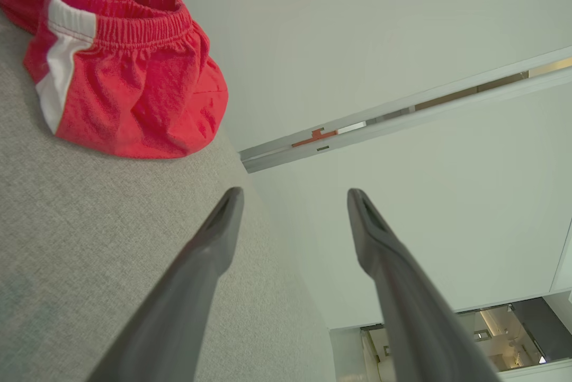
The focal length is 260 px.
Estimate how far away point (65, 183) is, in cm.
15.8
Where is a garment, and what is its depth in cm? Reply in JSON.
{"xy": [125, 73], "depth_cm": 16.2}
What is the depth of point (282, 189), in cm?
82.0
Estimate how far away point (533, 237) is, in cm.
88.8
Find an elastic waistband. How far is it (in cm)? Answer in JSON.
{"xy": [123, 24], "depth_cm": 14.6}
